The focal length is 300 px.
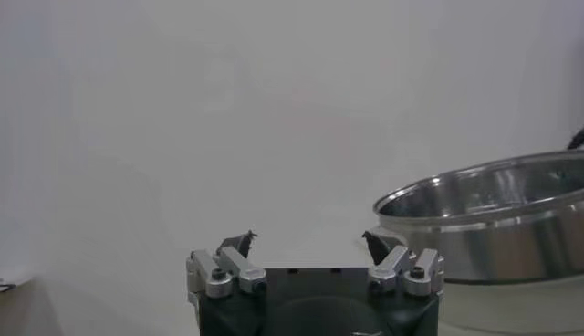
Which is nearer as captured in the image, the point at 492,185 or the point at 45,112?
the point at 492,185

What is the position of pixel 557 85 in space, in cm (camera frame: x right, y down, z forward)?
(68.1, -21.5, 76.5)

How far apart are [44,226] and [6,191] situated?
3.90 inches

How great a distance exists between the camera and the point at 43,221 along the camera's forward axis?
0.609m

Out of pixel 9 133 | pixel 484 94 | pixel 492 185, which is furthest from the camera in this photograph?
pixel 484 94

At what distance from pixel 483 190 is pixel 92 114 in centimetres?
74.9

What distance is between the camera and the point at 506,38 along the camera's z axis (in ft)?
2.412

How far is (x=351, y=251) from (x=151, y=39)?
627mm

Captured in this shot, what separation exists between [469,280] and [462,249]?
3.4 centimetres

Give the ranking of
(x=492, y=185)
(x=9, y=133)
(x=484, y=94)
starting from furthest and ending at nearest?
1. (x=484, y=94)
2. (x=9, y=133)
3. (x=492, y=185)

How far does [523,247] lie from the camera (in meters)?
0.278

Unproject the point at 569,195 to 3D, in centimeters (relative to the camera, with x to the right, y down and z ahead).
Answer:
(24.8, 2.4, 26.7)

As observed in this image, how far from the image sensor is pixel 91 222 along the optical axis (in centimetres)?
62.0

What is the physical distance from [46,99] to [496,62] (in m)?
1.012

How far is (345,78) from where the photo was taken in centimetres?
67.2

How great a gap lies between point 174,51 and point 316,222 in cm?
47.3

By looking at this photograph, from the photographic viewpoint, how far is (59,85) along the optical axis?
0.595 m

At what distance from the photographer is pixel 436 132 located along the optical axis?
0.713 m

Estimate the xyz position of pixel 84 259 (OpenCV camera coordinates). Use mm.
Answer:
(-438, 189, 622)

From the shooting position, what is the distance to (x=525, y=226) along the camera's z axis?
277 millimetres

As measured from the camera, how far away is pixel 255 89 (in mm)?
645

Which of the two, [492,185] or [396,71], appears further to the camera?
[396,71]

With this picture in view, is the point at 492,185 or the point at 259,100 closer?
the point at 492,185
